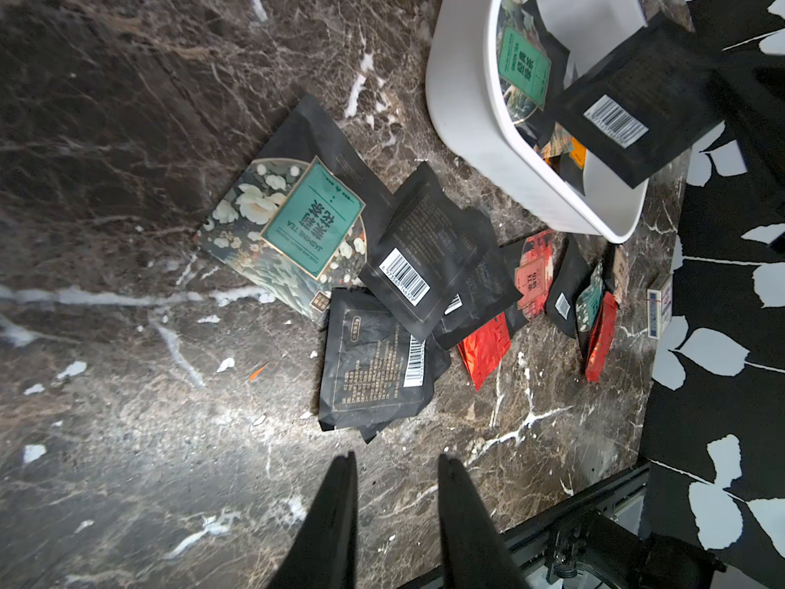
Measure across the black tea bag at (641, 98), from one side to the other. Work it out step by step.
Real span ≈ 7.1 cm
Edge pixels: (606, 55), (684, 150)
Span in pixels = √((684 − 606)² + (150 − 55)²) = 123 px
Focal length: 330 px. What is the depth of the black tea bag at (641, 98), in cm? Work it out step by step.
Distance from the camera = focal length × real span ÷ span in pixels = 330 × 7.1 ÷ 123 = 19.0 cm
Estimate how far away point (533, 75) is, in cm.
23.4
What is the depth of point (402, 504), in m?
0.25
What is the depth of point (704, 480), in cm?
60.6
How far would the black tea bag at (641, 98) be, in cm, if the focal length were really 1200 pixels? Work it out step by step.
Distance from the camera = focal length × real span ÷ span in pixels = 1200 × 7.1 ÷ 123 = 69.3 cm
